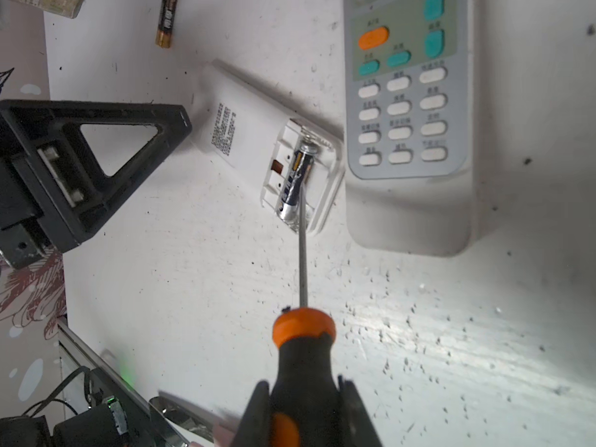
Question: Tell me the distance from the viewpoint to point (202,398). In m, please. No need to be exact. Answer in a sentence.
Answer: It's 0.29 meters away.

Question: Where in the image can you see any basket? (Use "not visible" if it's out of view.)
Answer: not visible

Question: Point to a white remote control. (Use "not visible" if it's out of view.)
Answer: (244,129)

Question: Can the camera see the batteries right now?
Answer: Yes.

